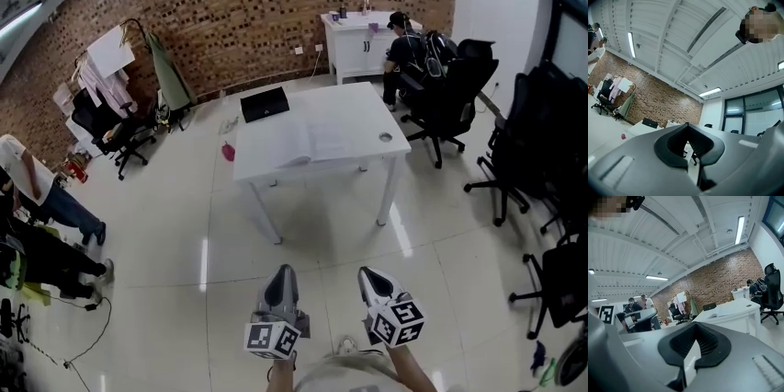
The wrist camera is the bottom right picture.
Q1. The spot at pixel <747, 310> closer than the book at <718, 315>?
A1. Yes

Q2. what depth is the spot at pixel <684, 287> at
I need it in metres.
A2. 3.459 metres

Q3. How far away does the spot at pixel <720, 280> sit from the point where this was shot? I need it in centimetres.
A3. 232.6 centimetres

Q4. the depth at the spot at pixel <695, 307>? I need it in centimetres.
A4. 272.5 centimetres

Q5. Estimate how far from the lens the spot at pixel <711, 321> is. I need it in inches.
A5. 23.3 inches

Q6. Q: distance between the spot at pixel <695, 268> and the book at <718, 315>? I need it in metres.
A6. 2.881 metres

